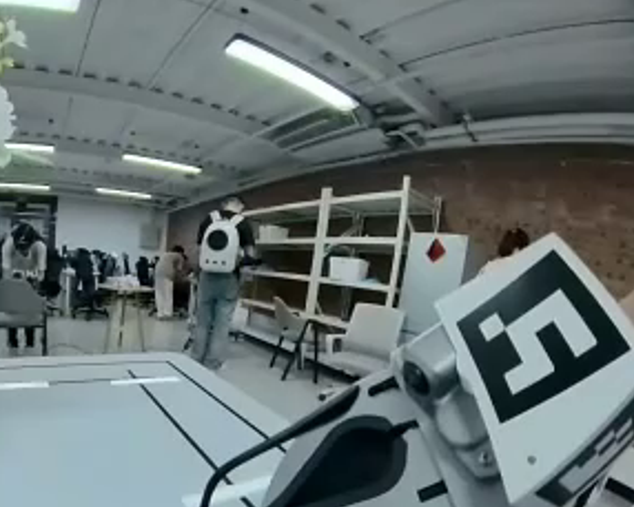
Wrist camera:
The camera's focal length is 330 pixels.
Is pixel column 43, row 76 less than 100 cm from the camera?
No
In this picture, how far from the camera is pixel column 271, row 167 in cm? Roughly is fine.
546 cm
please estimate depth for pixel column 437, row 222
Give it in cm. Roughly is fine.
375 cm
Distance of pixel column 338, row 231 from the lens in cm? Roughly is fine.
457 cm
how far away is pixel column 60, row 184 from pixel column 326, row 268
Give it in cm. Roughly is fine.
442 cm
